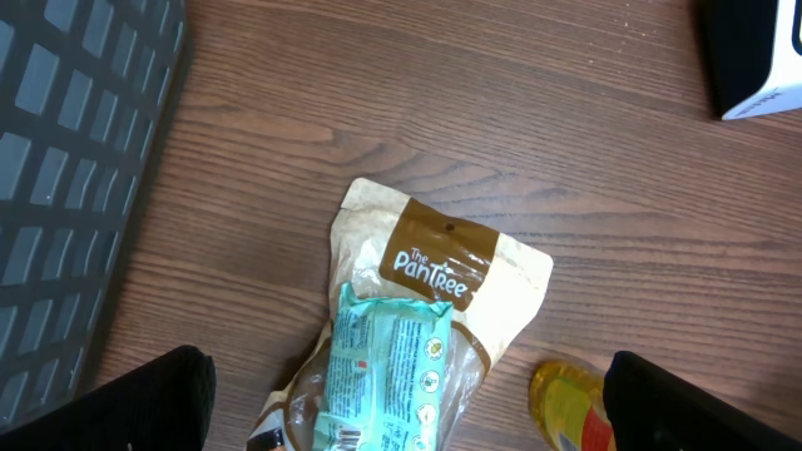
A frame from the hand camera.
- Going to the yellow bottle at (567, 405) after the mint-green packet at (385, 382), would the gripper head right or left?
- right
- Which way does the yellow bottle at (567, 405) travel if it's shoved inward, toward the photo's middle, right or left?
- left
